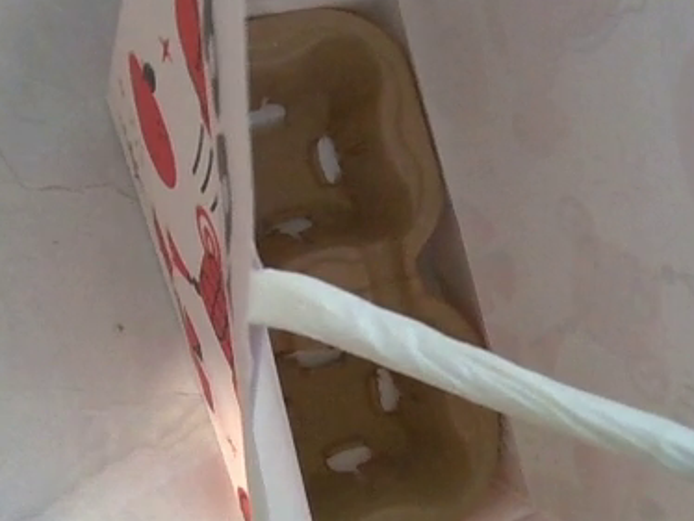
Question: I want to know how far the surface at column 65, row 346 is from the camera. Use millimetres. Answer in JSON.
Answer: {"value_mm": 286}

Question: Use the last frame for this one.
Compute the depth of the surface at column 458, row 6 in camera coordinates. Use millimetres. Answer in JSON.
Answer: {"value_mm": 200}

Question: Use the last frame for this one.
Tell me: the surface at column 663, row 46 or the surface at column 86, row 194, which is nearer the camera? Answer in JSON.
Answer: {"value": "surface at column 663, row 46"}

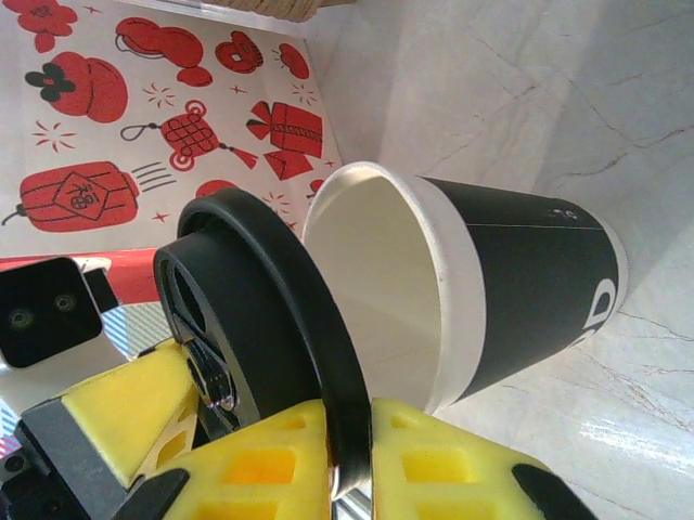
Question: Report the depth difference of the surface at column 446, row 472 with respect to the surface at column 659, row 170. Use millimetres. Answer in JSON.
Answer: {"value_mm": -85}

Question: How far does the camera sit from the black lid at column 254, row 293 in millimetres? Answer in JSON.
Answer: {"value_mm": 95}

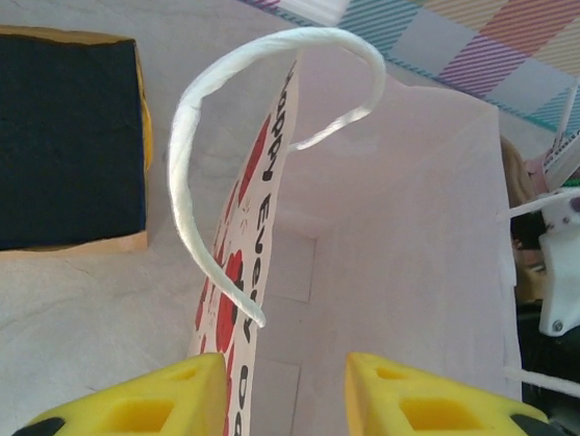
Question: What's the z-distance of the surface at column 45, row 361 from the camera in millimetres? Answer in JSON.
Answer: {"value_mm": 338}

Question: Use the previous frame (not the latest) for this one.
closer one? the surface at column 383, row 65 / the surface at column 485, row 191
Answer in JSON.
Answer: {"value": "surface at column 485, row 191"}

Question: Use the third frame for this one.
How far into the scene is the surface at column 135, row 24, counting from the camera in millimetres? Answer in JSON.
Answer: {"value_mm": 481}

